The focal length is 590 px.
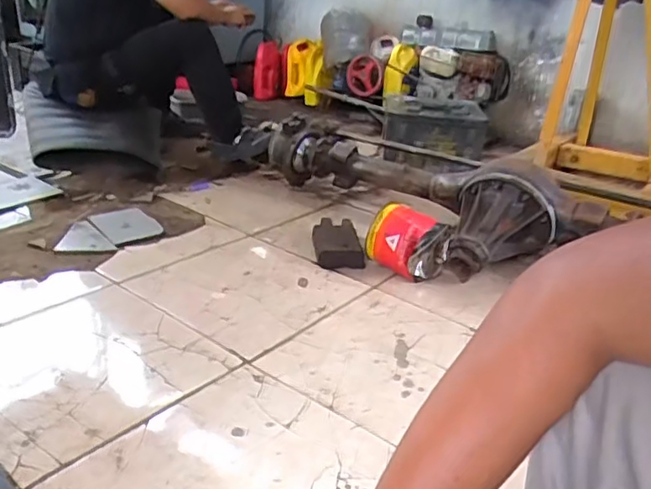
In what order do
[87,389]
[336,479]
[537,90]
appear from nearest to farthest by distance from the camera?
[336,479] → [87,389] → [537,90]

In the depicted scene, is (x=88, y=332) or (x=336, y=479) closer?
(x=336, y=479)

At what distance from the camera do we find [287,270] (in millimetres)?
1415

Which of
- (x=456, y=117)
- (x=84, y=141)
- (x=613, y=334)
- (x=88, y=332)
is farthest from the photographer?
(x=456, y=117)

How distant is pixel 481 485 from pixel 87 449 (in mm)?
696

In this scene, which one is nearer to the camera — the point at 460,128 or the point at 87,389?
the point at 87,389

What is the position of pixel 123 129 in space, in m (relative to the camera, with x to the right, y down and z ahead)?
(-0.637, -0.362, 1.877)

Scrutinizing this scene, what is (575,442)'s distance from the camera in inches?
13.15

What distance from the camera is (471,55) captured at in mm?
2374

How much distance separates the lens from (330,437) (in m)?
0.906

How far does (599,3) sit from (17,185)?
6.173ft

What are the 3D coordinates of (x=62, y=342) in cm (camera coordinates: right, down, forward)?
(-46.2, 17.2, 104.7)

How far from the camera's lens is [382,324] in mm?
1221

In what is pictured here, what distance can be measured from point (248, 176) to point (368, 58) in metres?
0.993

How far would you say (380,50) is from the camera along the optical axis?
2.604 meters

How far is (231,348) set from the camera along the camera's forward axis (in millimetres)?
1105

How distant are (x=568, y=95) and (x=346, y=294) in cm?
136.2

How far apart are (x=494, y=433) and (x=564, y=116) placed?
218.6cm

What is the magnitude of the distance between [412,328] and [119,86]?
1.174 meters

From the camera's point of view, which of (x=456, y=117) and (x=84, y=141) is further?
(x=456, y=117)

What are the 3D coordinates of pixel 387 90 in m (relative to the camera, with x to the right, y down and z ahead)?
(0.267, -0.665, 2.544)

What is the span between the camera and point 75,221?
59.30 inches

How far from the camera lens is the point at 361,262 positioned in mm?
1460
